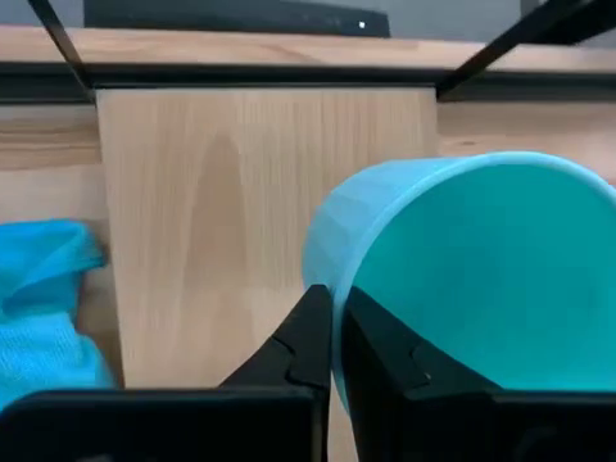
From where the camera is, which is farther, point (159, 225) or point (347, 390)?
point (159, 225)

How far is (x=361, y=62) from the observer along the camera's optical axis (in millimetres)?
286

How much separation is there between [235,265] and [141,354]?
0.070m

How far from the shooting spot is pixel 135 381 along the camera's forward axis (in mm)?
223

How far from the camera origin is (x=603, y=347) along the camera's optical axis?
0.117 m

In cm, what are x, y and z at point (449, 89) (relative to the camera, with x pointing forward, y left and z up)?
(24.8, -8.4, 8.4)

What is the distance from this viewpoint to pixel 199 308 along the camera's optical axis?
0.758ft

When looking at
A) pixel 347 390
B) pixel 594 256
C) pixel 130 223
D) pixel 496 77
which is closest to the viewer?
pixel 347 390

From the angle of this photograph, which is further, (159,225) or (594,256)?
(159,225)

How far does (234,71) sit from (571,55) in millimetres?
273

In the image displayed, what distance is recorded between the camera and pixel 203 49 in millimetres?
265

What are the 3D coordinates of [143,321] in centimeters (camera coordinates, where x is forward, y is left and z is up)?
(22.3, 8.9, -4.9)

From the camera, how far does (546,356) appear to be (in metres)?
0.127

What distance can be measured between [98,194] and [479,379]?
250mm

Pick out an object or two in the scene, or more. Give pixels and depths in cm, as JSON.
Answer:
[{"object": "teal mug", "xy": [493, 277], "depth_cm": 14.4}]

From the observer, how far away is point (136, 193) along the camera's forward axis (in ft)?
0.719

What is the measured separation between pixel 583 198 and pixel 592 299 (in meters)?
0.032

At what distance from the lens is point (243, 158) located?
0.766 ft
